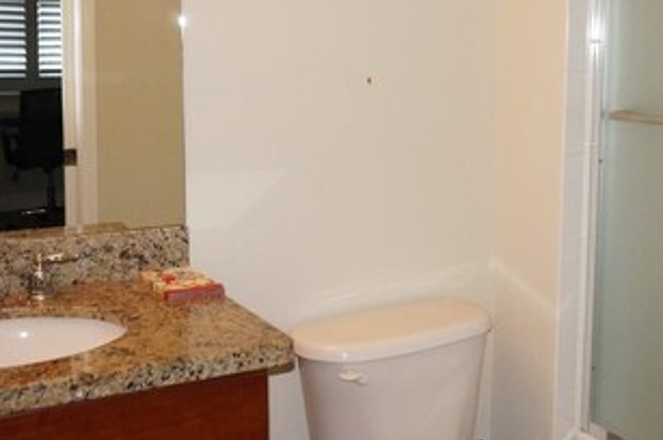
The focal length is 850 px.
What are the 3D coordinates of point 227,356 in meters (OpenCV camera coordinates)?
(-0.15, 0.20, 1.33)

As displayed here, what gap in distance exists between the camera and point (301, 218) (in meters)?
1.96

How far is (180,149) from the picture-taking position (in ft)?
5.89

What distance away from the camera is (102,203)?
175 centimetres

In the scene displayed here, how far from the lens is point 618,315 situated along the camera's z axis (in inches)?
83.7

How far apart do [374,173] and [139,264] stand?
58 cm

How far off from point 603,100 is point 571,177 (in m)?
0.23

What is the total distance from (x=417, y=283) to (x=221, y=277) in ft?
1.66

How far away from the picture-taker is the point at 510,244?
7.08ft

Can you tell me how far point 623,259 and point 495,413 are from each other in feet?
1.74

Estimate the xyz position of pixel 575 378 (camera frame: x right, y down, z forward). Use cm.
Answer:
(61, 39, 210)

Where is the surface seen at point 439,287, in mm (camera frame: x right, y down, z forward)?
(275, 170, 2161)

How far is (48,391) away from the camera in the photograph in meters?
1.21

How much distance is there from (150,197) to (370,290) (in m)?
0.58

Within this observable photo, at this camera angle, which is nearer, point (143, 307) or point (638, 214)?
point (143, 307)

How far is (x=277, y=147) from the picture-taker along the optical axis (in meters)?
1.91

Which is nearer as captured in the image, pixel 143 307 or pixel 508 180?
pixel 143 307

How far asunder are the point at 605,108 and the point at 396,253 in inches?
24.9

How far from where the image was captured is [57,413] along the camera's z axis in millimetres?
1248

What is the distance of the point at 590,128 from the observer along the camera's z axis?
2.02 m
